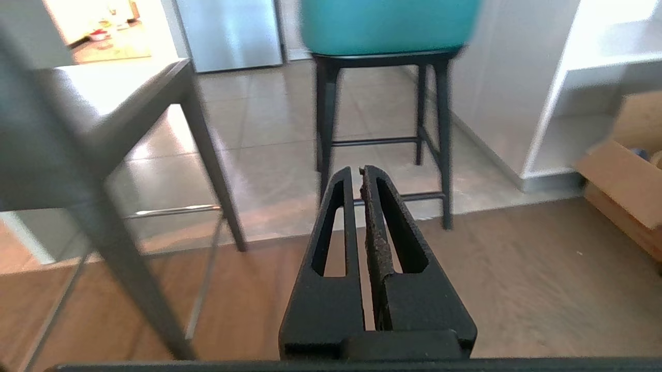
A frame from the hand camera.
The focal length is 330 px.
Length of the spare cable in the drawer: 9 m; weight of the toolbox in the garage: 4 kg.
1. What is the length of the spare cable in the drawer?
9 m
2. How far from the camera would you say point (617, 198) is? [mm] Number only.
894
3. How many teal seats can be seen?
There is one teal seat.
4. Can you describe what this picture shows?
A black gripper points into a room with a tiled and brown floor, a dark-legged stool with a teal seat, a grey metal-framed seat or table on the left, and an open cardboard box on the right.
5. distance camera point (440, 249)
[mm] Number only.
988
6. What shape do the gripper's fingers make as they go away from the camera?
A narrow, tapering wedge
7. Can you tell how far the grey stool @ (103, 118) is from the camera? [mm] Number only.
438
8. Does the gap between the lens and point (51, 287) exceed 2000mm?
No
